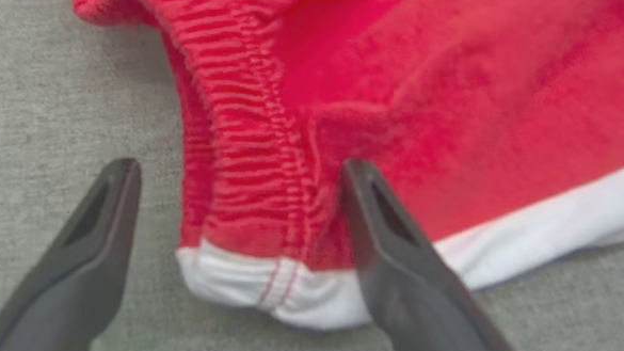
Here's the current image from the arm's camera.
sensor-to-point [171, 155] distance (inches): 5.1
3D distance between point [453, 25] and point [171, 155] (inches): 3.0
depth at point [80, 318] (inches): 2.9
closer one (point [69, 150], point [232, 260]): point [232, 260]
point [453, 25] depth (inches): 5.1
sensor-to-point [101, 131] distance (inches): 5.2
camera-to-point [142, 123] distance (inches): 5.3
